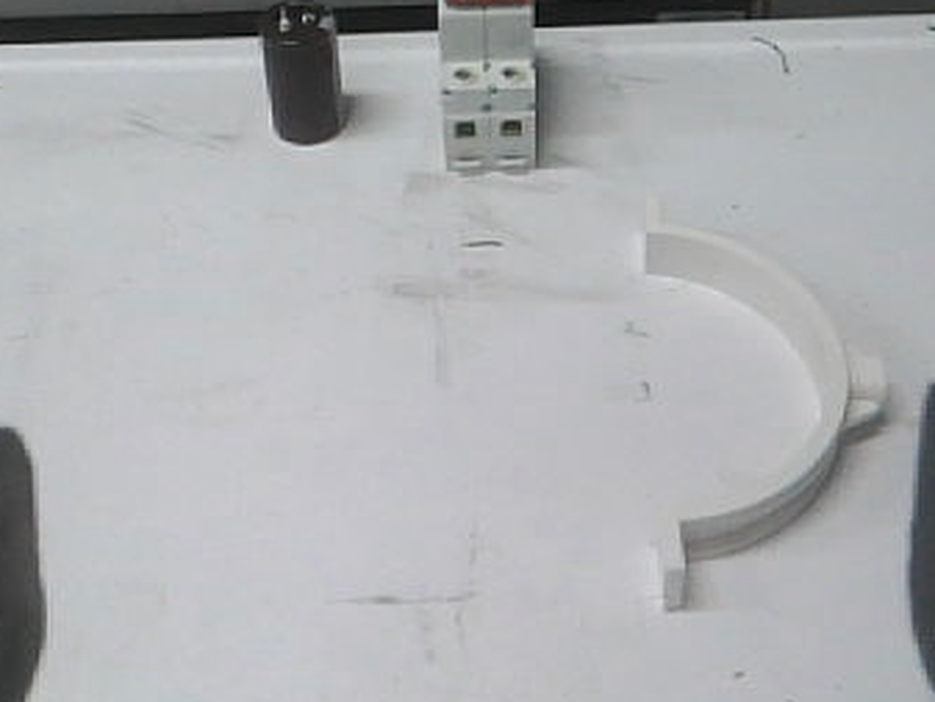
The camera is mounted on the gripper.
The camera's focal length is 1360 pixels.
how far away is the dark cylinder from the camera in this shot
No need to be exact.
Estimated at 20 inches.
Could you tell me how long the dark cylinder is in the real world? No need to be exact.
Estimated 2 inches.
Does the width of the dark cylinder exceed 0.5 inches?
yes
